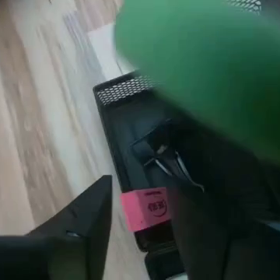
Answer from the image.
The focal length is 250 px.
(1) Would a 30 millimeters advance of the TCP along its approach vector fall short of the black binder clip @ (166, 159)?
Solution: Yes
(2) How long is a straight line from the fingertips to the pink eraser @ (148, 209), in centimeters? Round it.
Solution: 4
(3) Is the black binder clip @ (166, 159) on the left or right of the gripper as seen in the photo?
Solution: right
